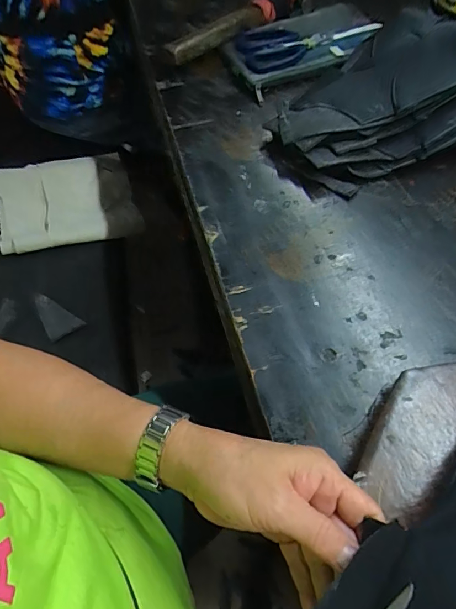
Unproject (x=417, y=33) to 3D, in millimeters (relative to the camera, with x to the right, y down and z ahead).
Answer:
(184, -263, 397)

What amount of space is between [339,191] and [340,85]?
0.370 feet

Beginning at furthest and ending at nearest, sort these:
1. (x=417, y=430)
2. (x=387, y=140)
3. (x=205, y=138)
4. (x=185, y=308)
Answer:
(x=185, y=308)
(x=205, y=138)
(x=387, y=140)
(x=417, y=430)

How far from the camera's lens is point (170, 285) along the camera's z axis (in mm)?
1196

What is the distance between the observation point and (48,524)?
0.230 m

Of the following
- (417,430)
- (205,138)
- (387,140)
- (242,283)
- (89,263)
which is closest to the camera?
(417,430)

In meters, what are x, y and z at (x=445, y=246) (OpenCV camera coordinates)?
(0.203, -0.054, 0.381)

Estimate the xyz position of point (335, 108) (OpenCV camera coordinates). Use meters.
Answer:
(0.111, -0.201, 0.419)

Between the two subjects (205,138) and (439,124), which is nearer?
(439,124)

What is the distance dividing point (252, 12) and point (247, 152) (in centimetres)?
20.2

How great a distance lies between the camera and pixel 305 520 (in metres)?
0.228

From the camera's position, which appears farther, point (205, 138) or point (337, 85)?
point (205, 138)

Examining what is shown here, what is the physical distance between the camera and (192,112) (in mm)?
508

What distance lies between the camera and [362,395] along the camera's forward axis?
321mm

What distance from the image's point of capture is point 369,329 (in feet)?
1.139

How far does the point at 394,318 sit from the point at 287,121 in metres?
0.241

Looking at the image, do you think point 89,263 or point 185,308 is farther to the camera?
point 185,308

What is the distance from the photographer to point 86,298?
723 millimetres

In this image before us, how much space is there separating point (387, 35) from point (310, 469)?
0.433 m

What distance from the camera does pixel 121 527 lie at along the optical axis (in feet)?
1.005

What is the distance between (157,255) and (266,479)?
0.967 m

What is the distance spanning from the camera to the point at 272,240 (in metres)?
0.395

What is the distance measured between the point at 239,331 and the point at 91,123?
0.644 m
